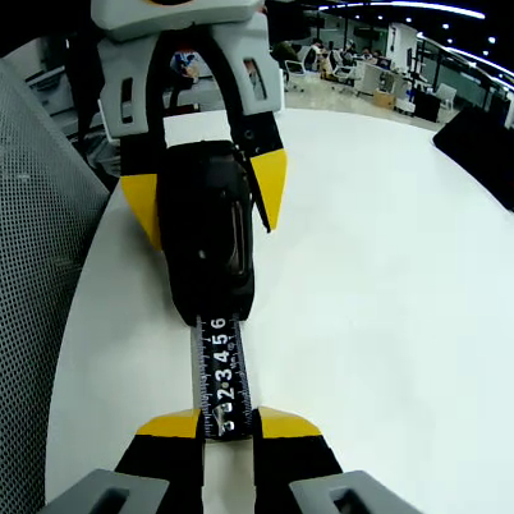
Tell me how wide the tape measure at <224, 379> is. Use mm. 23 millimetres wide.
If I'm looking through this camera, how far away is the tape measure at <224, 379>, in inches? Depth: 5.0 inches.
